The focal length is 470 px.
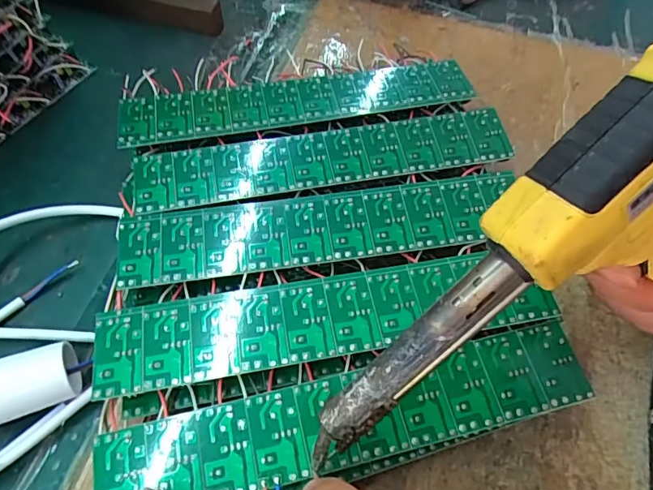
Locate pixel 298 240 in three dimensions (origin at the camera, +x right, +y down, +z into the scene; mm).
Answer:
(-14, -2, 233)

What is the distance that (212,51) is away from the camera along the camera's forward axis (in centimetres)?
34.3

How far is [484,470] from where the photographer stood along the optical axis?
0.211 meters

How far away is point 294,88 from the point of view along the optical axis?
0.917 ft

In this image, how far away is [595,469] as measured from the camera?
21.2cm

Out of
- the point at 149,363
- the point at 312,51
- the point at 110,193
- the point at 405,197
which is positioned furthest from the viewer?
the point at 312,51

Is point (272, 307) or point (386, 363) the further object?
point (272, 307)

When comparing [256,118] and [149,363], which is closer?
[149,363]

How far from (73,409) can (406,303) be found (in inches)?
6.27

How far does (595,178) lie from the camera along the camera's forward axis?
13.8 cm

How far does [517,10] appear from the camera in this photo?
37.8cm

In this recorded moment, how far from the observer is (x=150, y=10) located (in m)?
0.345

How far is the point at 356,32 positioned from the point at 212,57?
0.353 feet

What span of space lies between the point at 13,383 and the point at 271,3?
0.314 meters

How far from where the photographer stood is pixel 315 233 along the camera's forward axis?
0.235 m

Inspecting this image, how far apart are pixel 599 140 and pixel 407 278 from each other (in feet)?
0.339

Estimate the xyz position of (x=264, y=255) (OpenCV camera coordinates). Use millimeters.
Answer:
(-30, 5, 229)

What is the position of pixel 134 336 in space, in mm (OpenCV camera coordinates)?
(-84, 40, 207)

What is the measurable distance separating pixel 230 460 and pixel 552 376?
5.45 inches

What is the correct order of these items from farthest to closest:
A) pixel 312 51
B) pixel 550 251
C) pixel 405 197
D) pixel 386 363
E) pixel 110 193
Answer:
pixel 312 51 > pixel 110 193 > pixel 405 197 > pixel 386 363 > pixel 550 251

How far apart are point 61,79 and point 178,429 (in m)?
0.254

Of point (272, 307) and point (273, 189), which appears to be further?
point (273, 189)

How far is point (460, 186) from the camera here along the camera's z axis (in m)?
0.247
